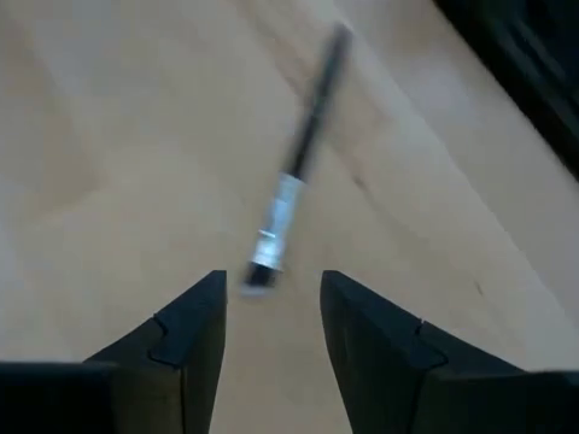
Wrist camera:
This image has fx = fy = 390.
Prompt: Is the target, the brush seen at <294, 169>, left or right of where the fingers are?
Response: Right.

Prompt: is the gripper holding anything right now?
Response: No, the gripper is open with nothing between its fingers.

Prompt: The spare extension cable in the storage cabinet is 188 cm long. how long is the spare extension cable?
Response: The spare extension cable is 188 cm long.

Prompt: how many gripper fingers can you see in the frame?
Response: Two gripper fingers are visible.

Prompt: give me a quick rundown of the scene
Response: A thin tool that looks like a paintbrush, with a dark handle and a silvery section, lies on a pale wood-look surface. Two black gripper fingers come in from the bottom edge, and something dark cuts across the top right corner. The view is fairly blurry.

